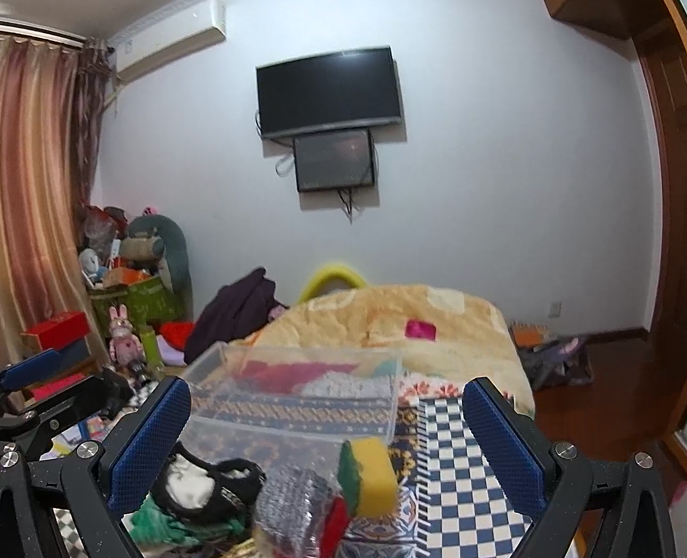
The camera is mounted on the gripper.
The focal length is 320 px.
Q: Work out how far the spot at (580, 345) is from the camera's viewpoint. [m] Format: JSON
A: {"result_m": 1.219}
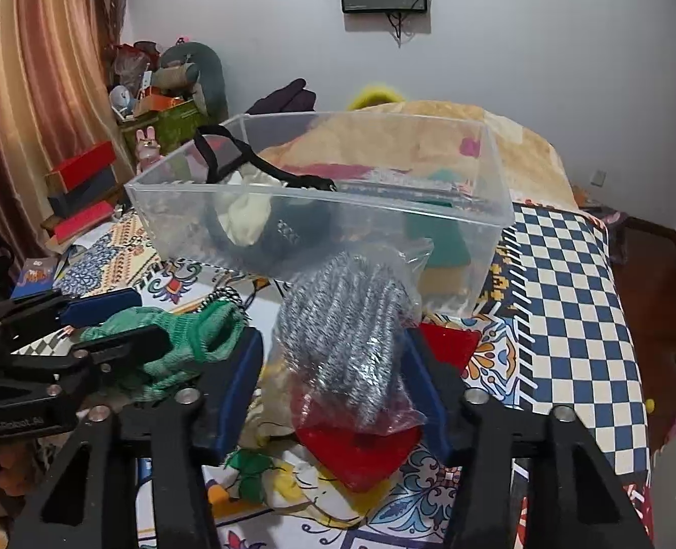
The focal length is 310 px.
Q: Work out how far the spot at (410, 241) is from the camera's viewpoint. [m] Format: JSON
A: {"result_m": 0.147}
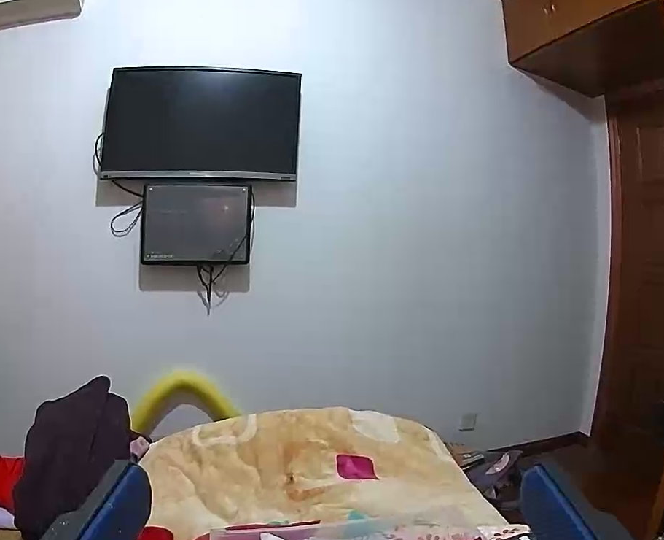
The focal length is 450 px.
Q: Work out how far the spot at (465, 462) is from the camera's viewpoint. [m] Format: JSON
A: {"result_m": 1.567}
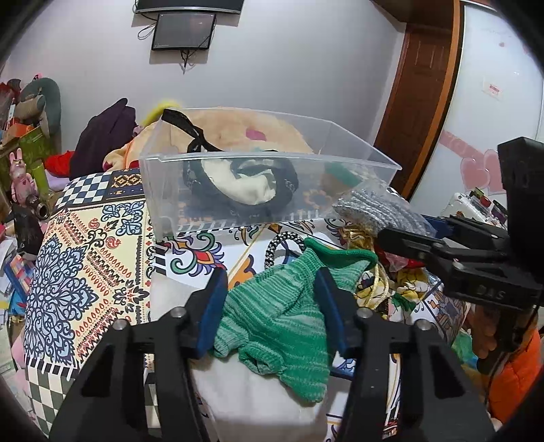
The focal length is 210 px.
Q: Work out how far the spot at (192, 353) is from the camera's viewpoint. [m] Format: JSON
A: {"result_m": 0.060}
